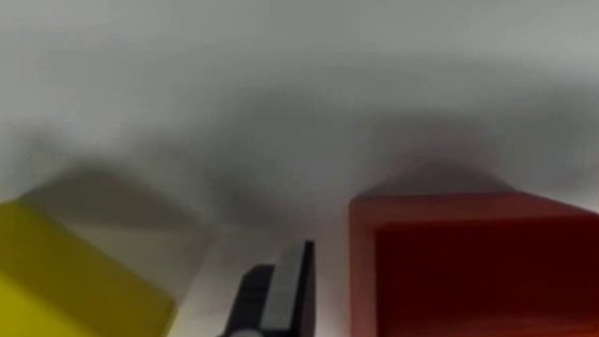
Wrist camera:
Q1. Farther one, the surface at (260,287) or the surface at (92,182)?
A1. The surface at (92,182).

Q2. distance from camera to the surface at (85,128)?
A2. Approx. 190 millimetres.

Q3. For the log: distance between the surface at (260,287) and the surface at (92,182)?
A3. Approx. 70 millimetres.

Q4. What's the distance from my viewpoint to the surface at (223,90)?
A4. Approx. 191 millimetres.

